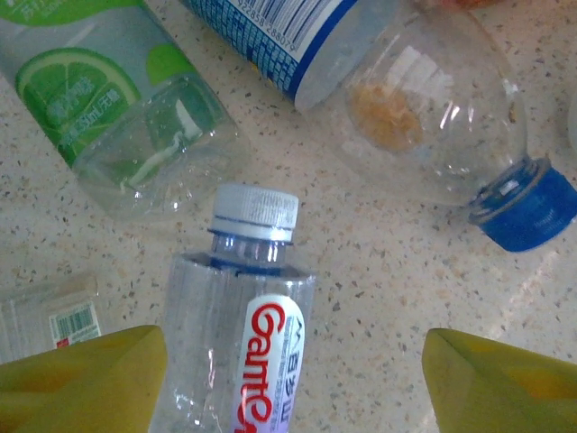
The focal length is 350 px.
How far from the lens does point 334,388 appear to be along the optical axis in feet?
0.519

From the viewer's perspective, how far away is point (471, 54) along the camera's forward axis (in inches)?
4.59

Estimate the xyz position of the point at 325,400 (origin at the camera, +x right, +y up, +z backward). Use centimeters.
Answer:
(1.7, -8.4, -15.9)

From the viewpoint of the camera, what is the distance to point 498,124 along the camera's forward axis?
4.53 inches

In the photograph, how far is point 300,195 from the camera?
0.529 ft

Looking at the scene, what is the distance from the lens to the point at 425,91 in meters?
0.113

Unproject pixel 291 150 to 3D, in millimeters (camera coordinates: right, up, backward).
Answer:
(1, 30, -162)

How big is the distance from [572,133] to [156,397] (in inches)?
6.98

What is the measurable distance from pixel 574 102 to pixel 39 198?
9.70 inches

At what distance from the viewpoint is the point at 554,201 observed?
11.2 cm

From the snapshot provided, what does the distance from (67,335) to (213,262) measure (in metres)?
0.070

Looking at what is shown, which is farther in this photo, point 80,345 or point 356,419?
point 356,419

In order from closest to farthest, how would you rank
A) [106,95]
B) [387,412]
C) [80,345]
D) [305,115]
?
[80,345]
[106,95]
[305,115]
[387,412]

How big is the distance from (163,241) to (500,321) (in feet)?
0.517

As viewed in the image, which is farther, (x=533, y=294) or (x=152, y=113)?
(x=533, y=294)

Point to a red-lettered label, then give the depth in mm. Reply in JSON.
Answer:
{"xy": [267, 352], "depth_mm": 111}

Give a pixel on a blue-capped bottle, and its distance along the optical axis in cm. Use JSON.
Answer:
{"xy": [424, 117], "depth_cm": 11.2}

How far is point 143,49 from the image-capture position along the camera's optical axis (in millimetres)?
115

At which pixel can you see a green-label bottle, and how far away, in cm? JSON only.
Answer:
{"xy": [99, 81], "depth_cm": 11.2}

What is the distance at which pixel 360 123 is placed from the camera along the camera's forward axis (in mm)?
117
